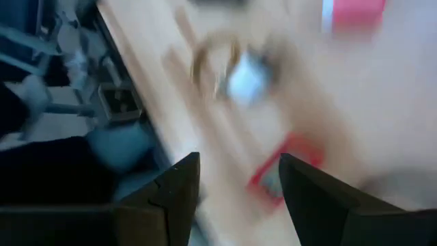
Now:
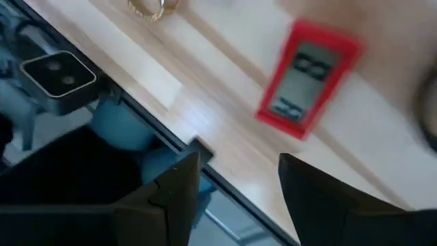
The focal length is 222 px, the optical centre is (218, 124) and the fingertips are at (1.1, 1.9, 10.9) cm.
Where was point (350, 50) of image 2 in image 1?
[317, 157]
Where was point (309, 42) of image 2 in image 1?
[294, 146]
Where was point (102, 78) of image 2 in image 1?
[143, 111]
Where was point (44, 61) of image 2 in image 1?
[114, 92]
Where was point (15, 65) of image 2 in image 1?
[95, 91]
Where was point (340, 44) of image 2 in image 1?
[311, 153]
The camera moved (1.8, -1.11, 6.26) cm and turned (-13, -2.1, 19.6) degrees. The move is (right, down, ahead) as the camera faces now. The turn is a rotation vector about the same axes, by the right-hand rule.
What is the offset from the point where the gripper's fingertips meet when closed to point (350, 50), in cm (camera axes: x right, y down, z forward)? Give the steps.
Match in image 1: (317, 157)
Lens distortion: small
Corrected for the turn = (317, 157) rotated by (13, 2.1, -19.6) degrees = (325, 70)
Shift in x = 325 − 350 = -25 px
Pixels from centre = 325 − 218 = 107 px
Depth = (focal length × move right − pixels from centre × move ahead) / shift = (222 × 1.8 − 107 × 6.26) / (-25) = (399.6 − 669.82) / (-25) = -270.22 / (-25) = 10.8 cm
Right of the camera = (x − centre x) × depth / focal length = (350 − 218) × 10.8 / 222 = 6.4 cm
Down from the camera = (y − centre y) × depth / focal length = (50 − 124) × 10.8 / 222 = -3.6 cm
Offset = (right, down, depth) − fingertips = (6.4, -3.6, 10.8) − (1.1, 1.9, 10.9) = (5.3, -5.5, -0.1) cm
Between the fingers? no
